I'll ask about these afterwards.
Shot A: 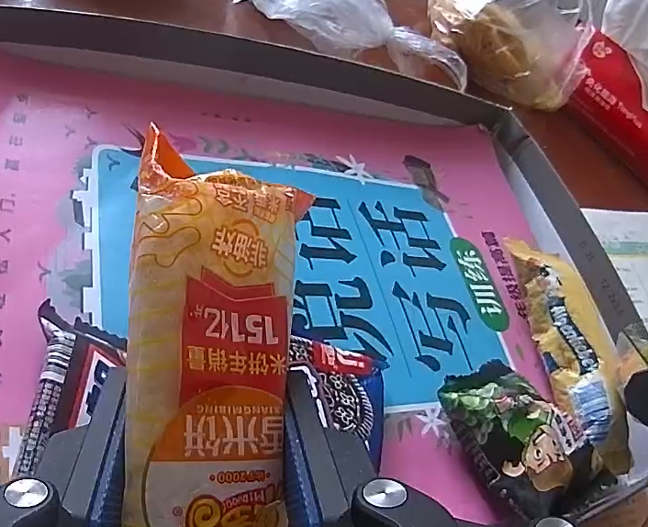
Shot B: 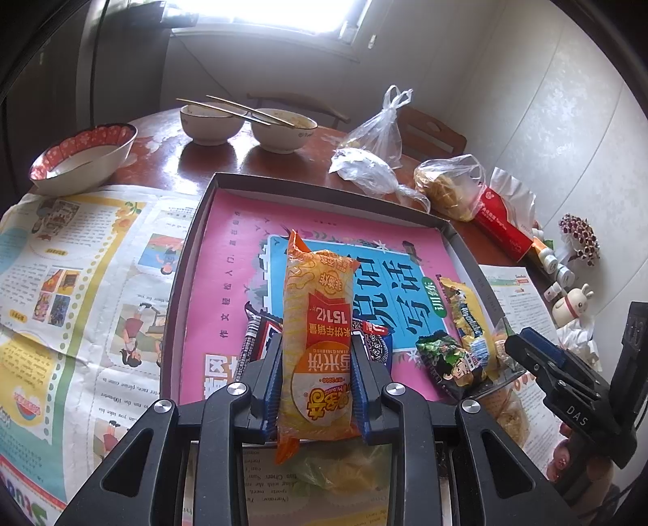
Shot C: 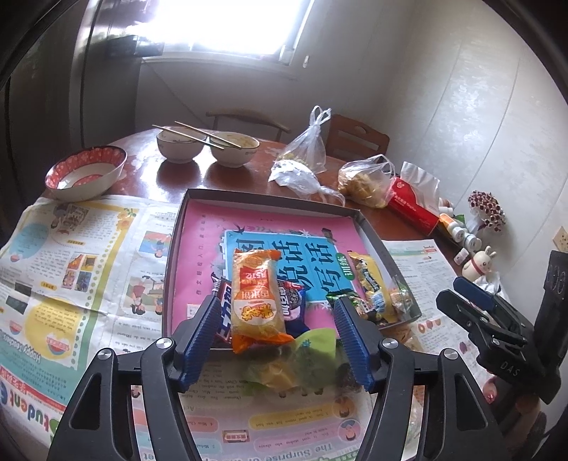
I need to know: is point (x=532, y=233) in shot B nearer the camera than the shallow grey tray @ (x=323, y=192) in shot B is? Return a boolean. False
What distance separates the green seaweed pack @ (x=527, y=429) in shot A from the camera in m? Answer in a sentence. Relative to the camera, the green seaweed pack @ (x=527, y=429) in shot A sits at a depth of 0.178 meters.
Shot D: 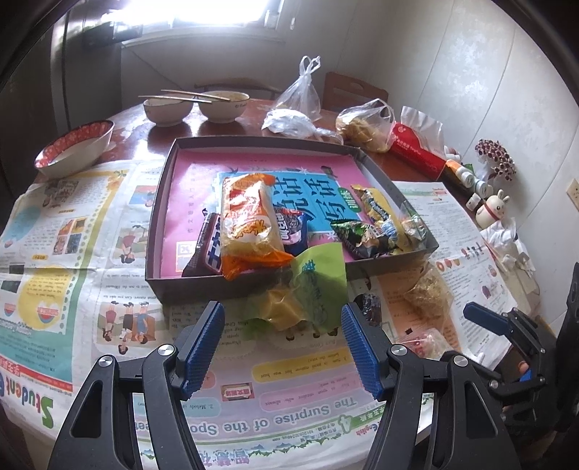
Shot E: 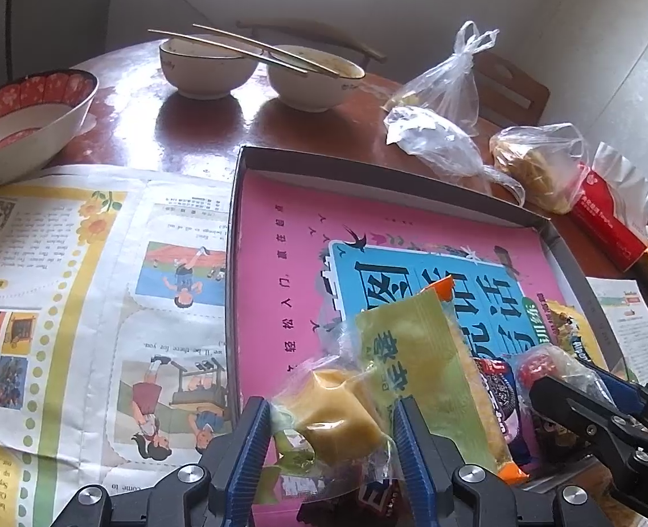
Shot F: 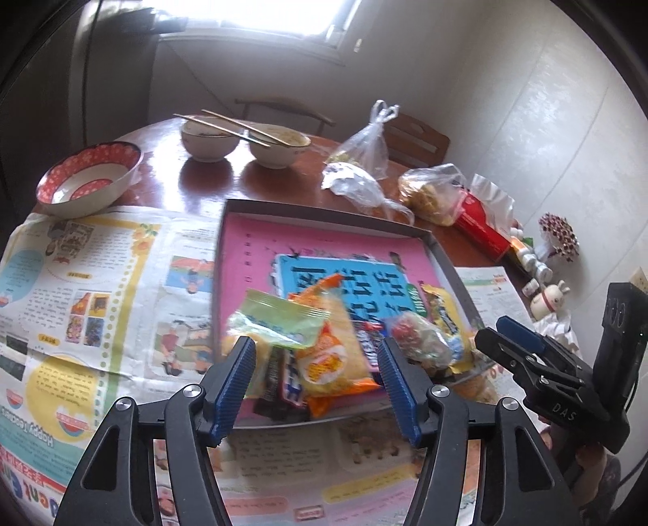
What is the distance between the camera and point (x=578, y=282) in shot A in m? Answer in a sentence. The photo places point (x=578, y=282) in shot A at a depth of 0.245 meters.
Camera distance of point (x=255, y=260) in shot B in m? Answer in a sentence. The camera sees point (x=255, y=260) in shot B at a depth of 0.200 meters.
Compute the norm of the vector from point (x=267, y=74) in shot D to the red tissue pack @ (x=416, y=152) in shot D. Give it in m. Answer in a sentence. The actual distance between point (x=267, y=74) in shot D and the red tissue pack @ (x=416, y=152) in shot D is close to 1.011 meters.
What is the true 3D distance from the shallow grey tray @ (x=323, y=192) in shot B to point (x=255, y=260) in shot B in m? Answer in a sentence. The shallow grey tray @ (x=323, y=192) in shot B and point (x=255, y=260) in shot B sit about 0.113 meters from each other.
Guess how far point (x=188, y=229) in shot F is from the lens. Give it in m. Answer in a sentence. The photo places point (x=188, y=229) in shot F at a depth of 0.258 meters.
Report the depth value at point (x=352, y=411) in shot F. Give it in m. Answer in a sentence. The range from the camera to point (x=352, y=411) in shot F is 0.162 meters.
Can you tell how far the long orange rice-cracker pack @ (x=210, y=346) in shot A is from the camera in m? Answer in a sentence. The camera is separated from the long orange rice-cracker pack @ (x=210, y=346) in shot A by 0.090 meters.
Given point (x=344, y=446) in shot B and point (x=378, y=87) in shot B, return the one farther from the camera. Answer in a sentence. As for point (x=344, y=446) in shot B and point (x=378, y=87) in shot B, the farther away is point (x=378, y=87) in shot B.
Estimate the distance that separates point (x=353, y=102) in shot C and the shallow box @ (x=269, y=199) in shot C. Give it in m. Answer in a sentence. The direct distance between point (x=353, y=102) in shot C and the shallow box @ (x=269, y=199) in shot C works out to 1.272 meters.
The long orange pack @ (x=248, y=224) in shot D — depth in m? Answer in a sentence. The distance from the camera to the long orange pack @ (x=248, y=224) in shot D comes out to 0.155 meters.
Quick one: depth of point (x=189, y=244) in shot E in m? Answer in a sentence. The range from the camera to point (x=189, y=244) in shot E is 0.203 meters.
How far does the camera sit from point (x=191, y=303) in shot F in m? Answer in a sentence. The depth of point (x=191, y=303) in shot F is 0.205 meters.
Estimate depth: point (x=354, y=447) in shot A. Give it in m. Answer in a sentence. Along the camera's viewing axis, point (x=354, y=447) in shot A is 0.096 meters out.
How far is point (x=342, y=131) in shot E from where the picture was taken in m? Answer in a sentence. The camera sees point (x=342, y=131) in shot E at a depth of 0.375 meters.
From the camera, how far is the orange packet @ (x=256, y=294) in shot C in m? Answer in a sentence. The depth of the orange packet @ (x=256, y=294) in shot C is 0.178 meters.
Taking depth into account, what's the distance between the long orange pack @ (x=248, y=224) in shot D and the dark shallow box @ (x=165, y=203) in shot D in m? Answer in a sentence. The Euclidean distance from the long orange pack @ (x=248, y=224) in shot D to the dark shallow box @ (x=165, y=203) in shot D measures 0.115 meters.
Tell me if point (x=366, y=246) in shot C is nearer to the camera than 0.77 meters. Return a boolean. True
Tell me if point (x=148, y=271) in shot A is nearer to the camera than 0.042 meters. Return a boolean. False
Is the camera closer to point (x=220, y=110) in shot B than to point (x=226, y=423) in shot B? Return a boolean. False
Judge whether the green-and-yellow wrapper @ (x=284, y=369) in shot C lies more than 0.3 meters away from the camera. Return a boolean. False
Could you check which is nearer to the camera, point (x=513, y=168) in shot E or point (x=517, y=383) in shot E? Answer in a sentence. Weighing point (x=513, y=168) in shot E against point (x=517, y=383) in shot E for camera distance, the nearer is point (x=517, y=383) in shot E.
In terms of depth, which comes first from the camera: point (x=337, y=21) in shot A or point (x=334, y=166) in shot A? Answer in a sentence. Between point (x=334, y=166) in shot A and point (x=337, y=21) in shot A, the nearer to the camera turns out to be point (x=334, y=166) in shot A.
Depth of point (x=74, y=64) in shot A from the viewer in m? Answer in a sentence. The camera sees point (x=74, y=64) in shot A at a depth of 0.222 meters.
